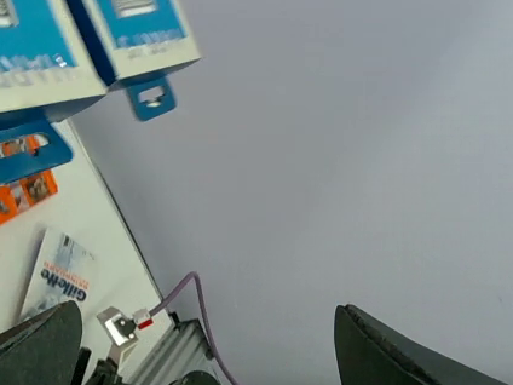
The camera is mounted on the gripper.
Range to the box at pixel (124, 3) in inches? Answer in JSON.
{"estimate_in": 10.3}
Looking at the image, does the box at pixel (124, 3) sit to the right of the end effector? Answer in JSON.
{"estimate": false}
